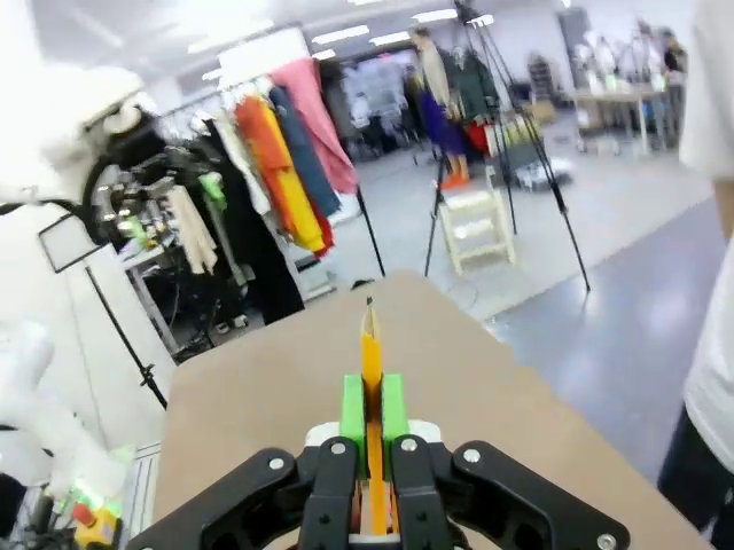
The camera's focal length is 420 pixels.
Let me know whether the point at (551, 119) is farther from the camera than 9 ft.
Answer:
Yes
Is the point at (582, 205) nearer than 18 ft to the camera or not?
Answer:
Yes
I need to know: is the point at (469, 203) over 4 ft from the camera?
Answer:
Yes
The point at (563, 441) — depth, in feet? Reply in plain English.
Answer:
Around 1.4 ft.
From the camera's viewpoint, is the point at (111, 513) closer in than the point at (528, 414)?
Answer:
No
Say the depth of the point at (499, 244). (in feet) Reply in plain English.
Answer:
9.5 ft from the camera.
